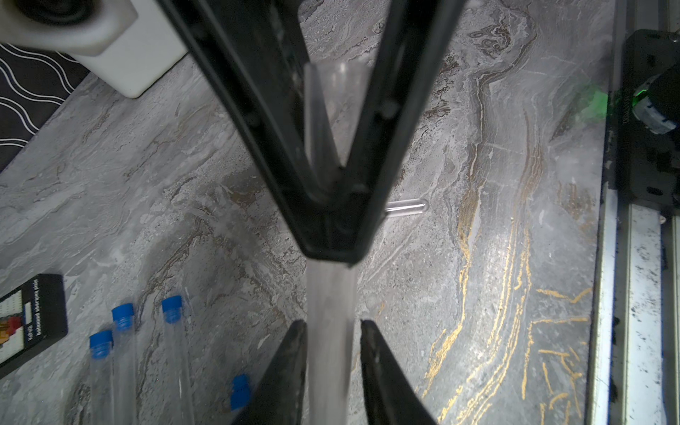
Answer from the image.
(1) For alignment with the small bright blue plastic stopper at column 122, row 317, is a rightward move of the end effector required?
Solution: no
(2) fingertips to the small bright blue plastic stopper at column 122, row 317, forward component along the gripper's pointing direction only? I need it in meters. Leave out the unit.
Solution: 0.10
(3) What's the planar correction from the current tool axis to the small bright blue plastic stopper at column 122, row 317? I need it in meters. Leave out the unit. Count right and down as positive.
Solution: -0.21, 0.11
